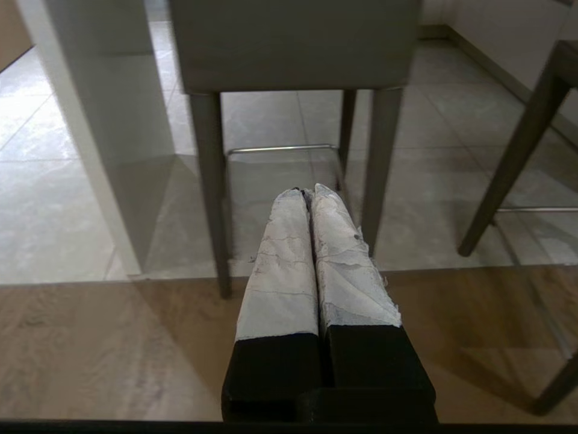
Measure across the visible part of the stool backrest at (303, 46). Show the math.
Actual size ≈ 36.3 cm
Endpoints: (177, 46), (413, 46)
Size in the image = 413 - 177 = 236 px
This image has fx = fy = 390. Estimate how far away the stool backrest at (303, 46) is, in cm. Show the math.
Distance from the camera = focal length × actual size / size in the image = 390 × 36.3 / 236 = 60.0 cm
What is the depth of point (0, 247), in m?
1.126
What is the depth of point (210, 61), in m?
0.603
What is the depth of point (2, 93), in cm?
192.8
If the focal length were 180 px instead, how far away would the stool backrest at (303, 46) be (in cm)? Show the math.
Distance from the camera = focal length × actual size / size in the image = 180 × 36.3 / 236 = 27.7 cm
